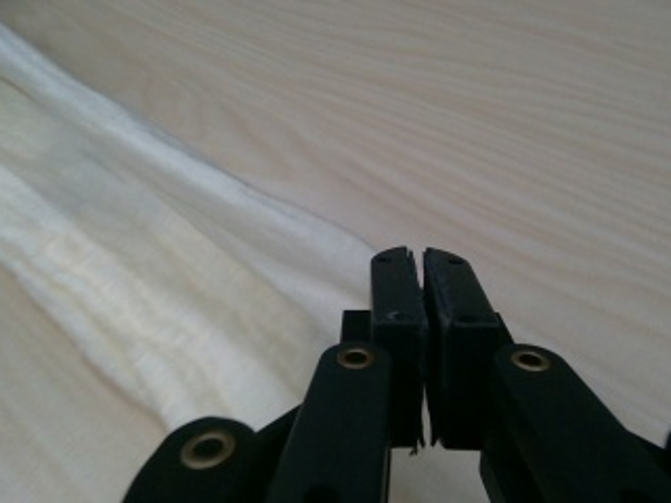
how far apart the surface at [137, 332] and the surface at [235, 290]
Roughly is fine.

4 cm.

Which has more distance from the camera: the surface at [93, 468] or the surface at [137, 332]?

The surface at [137, 332].

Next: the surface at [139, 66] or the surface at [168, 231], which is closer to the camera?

The surface at [168, 231].

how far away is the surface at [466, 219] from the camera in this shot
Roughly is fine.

18 cm.

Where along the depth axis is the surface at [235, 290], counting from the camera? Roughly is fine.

17 cm.

